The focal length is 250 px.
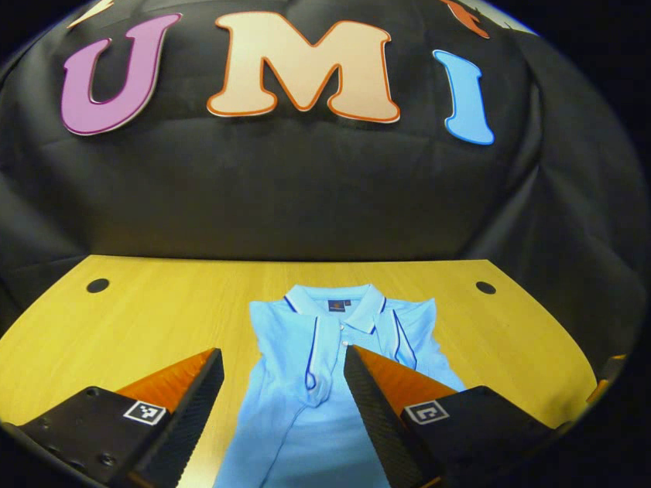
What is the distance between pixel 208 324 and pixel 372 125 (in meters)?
0.443

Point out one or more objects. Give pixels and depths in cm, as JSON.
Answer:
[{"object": "light-blue shirt", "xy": [326, 370], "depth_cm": 23.6}, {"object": "wooden table", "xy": [116, 317], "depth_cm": 25.4}]

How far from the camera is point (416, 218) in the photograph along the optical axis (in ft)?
1.637

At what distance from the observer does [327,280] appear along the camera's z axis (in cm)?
43.8

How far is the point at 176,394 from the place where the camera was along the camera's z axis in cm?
7.3

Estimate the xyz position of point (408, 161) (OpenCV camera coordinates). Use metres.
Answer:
(0.161, -0.175, 0.427)

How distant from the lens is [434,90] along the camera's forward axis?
1.187 ft

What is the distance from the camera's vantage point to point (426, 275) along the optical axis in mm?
484

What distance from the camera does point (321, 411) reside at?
191 millimetres

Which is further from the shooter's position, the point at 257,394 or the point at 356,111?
the point at 356,111

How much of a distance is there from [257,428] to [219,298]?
0.791ft

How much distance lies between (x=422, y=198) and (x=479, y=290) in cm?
24.8

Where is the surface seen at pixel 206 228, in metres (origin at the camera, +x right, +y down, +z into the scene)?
(-0.224, -0.035, 0.428)

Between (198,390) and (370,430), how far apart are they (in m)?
0.083

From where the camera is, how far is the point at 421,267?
1.693 ft

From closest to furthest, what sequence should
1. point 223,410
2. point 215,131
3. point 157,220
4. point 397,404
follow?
point 397,404 → point 223,410 → point 215,131 → point 157,220

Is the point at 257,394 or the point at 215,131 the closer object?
the point at 257,394

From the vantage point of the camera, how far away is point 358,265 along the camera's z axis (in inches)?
19.74
